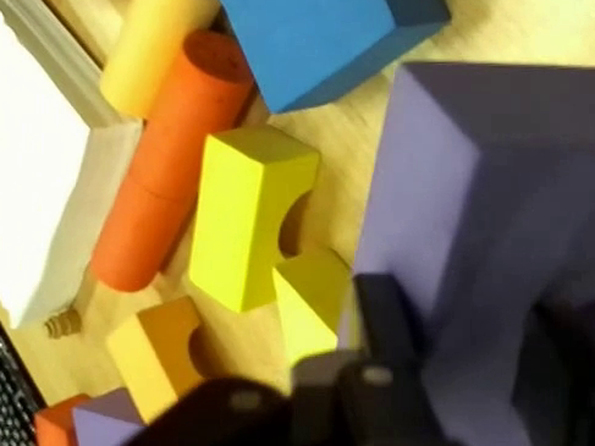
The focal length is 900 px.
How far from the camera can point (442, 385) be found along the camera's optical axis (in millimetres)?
156

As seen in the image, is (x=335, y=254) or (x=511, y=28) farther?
(x=335, y=254)

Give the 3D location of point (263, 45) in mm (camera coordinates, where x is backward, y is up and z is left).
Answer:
(-373, 73, 14)

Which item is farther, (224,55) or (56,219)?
(56,219)

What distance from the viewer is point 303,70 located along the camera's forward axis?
14.17 inches

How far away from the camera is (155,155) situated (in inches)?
17.18

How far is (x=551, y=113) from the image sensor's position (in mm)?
148

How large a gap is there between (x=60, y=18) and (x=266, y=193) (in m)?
0.212

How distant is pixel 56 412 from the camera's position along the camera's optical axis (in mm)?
558

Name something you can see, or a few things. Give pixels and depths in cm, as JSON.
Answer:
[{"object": "yellow arch block", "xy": [241, 221], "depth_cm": 40.1}]

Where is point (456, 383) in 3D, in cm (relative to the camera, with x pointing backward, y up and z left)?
(-15.6, -2.8, -2.8)

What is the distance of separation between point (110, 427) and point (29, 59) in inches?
8.24

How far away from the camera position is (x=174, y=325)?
0.479 m

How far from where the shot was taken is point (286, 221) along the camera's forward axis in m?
0.438

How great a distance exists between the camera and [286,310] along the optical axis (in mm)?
399

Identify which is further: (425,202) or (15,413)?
(15,413)

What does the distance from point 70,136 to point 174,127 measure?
0.083 metres

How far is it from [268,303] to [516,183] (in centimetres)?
32.8
